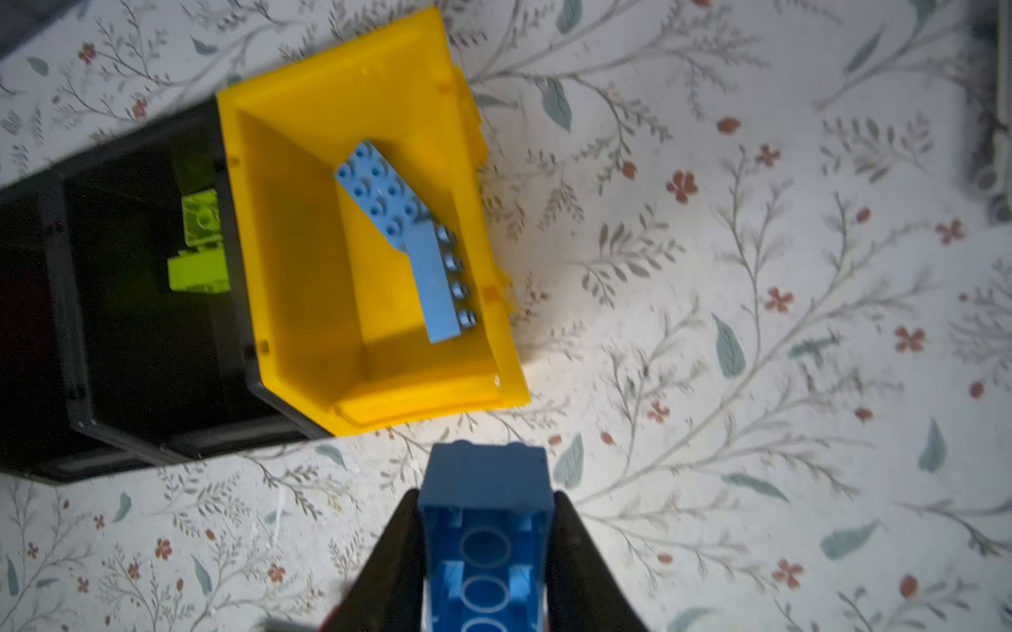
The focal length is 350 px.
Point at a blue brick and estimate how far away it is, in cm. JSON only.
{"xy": [486, 505], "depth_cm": 7.4}
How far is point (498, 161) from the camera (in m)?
0.231
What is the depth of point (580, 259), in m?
0.220
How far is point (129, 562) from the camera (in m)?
0.289
